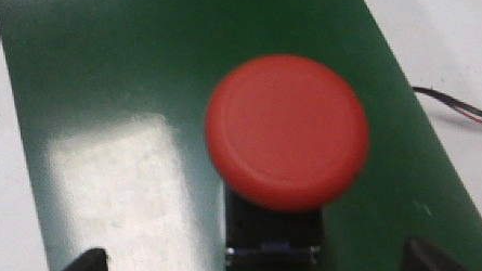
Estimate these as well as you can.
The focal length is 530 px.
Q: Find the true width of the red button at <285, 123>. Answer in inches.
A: 1.5
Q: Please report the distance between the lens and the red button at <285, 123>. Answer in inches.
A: 4.8
